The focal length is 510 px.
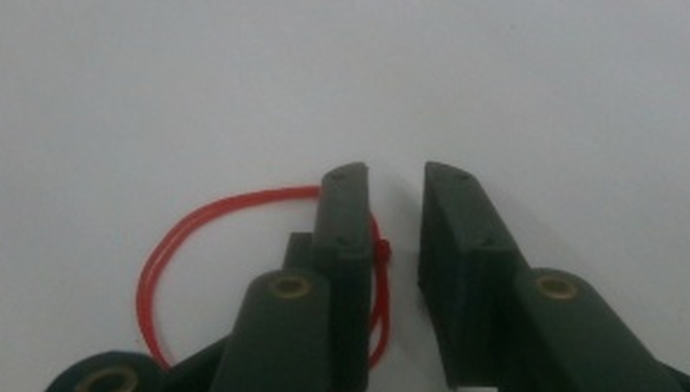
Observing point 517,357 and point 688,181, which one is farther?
point 688,181

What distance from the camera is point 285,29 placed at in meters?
0.14

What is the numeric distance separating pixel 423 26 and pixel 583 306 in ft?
0.33

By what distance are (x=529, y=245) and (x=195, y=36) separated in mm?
106

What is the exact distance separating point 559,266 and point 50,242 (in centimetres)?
11.9

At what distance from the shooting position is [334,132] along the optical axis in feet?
0.43

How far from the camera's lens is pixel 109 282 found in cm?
11.8

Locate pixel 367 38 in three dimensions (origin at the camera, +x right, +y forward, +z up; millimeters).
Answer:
(6, 141, 44)

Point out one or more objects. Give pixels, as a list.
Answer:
- red string (146, 287)

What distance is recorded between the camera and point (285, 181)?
126 millimetres

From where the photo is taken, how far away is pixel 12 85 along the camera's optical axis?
0.458 ft

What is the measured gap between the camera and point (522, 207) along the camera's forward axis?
121 mm

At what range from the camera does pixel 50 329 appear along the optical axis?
114mm

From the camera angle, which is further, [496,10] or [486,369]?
[496,10]

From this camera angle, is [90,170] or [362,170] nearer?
[362,170]

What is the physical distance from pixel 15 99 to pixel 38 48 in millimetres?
18

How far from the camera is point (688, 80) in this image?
133mm

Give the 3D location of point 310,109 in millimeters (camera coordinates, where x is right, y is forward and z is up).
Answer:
(-9, 133, 23)
